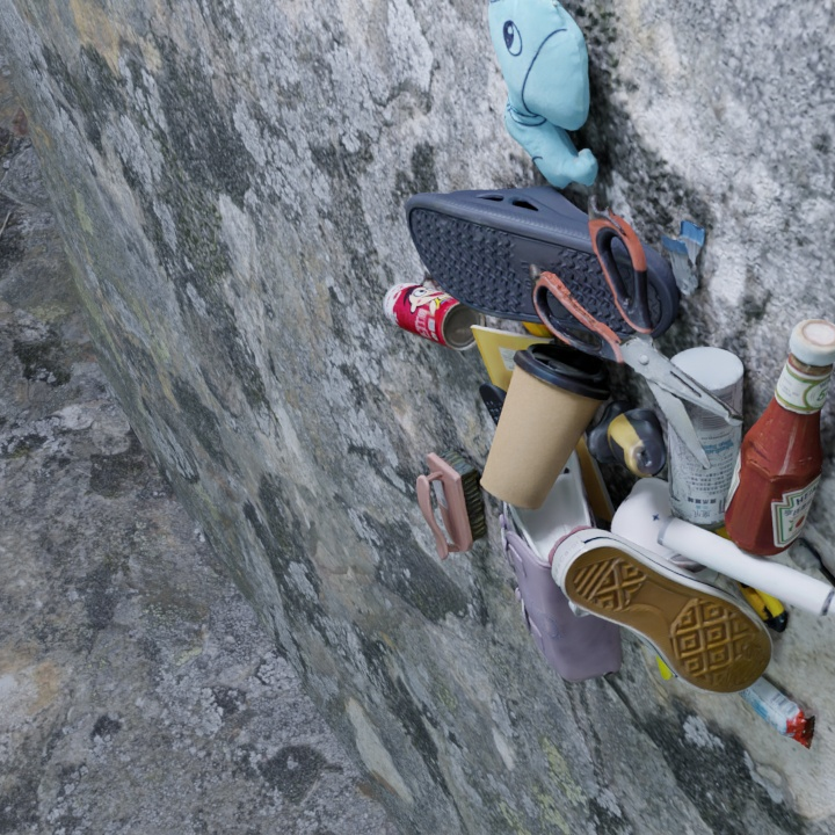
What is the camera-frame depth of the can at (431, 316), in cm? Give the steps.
Opposite edges: (383, 301), (474, 339)
True size across the view ≈ 10.7 cm
Apparent size = √((474 - 383)² + (339 - 301)²) = 99 px
Focal length ≈ 1060 px
Distance from the camera = focal length · true size / apparent size = 1060 · 10.7 / 99 = 114.6 cm
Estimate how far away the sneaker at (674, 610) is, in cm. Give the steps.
Opposite edges: (562, 541), (762, 675)
True size across the view ≈ 20.5 cm
Apparent size = √((762 - 562)² + (675 - 541)²) = 241 px
Distance from the camera = focal length · true size / apparent size = 1060 · 20.5 / 241 = 90.2 cm
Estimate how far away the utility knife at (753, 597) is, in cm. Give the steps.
Opposite edges: (671, 476), (788, 621)
True size across the view ≈ 16.2 cm
Apparent size = √((788 - 671)² + (621 - 476)²) = 186 px
Distance from the camera = focal length · true size / apparent size = 1060 · 16.2 / 186 = 92.3 cm
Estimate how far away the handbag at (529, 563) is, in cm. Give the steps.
Opposite edges: (566, 466), (617, 671)
True size across the view ≈ 20.9 cm
Apparent size = √((617 - 566)² + (671 - 466)²) = 211 px
Distance from the camera = focal length · true size / apparent size = 1060 · 20.9 / 211 = 105.0 cm
